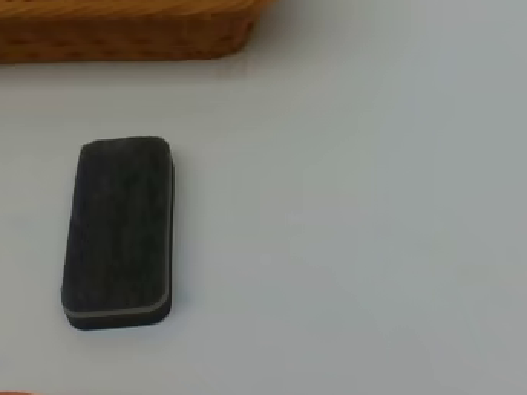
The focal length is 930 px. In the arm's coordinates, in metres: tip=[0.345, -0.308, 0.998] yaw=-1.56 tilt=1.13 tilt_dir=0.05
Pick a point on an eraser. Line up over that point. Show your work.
Eraser: pixel (118, 230)
Going straight down, the gripper lands: below the picture
Gap right in the picture: about -0.081 m
Gap up in the picture: about 0.214 m
Picture right, in the arm's axes = (cos(yaw), sin(yaw)) = (cos(-1.56), sin(-1.56)) = (0.011, -1.000)
Picture up, in the arm's axes = (-sin(yaw), cos(yaw)) = (1.000, 0.011)
Move = gap right * picture right + gap up * picture up = -0.081 * (0.011, -1.000) + 0.214 * (1.000, 0.011) = (0.213, 0.083) m
New position = tip + move = (0.345, -0.308) + (0.213, 0.083) = (0.558, -0.225) m
Length of the move = sqrt(0.213^2 + 0.083^2) = 0.229 m
Lined up before moving (within 0.02 m)? 0.229 >= 0.02, so no
